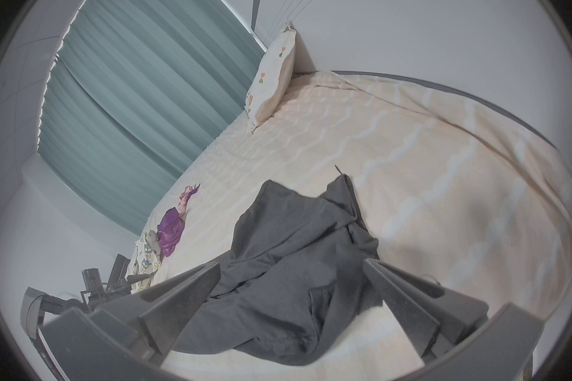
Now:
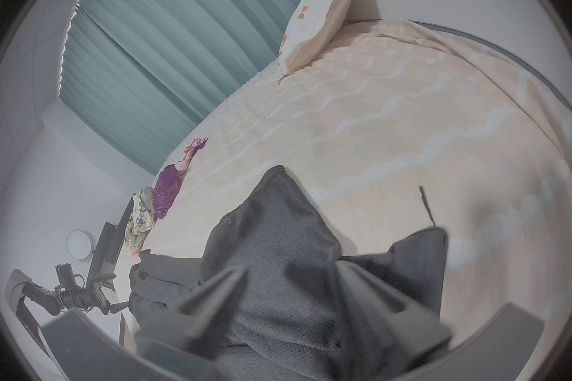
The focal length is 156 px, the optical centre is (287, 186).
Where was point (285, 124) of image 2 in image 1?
[265, 159]
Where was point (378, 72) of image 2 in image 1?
[315, 116]
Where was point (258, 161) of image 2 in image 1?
[253, 183]
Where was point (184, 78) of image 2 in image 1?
[161, 135]
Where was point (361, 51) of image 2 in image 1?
[305, 101]
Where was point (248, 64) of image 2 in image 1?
[219, 119]
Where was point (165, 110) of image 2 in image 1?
[144, 167]
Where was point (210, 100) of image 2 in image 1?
[187, 155]
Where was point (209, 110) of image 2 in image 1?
[187, 163]
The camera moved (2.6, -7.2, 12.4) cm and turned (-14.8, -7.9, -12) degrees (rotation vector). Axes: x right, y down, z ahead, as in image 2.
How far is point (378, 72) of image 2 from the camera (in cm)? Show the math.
Same point in image 1: (315, 116)
Lens distortion: too large to triangulate
Depth ≈ 18.7 cm
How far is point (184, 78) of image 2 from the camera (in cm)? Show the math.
Same point in image 1: (161, 135)
Lens distortion: too large to triangulate
Depth ≈ 115.2 cm
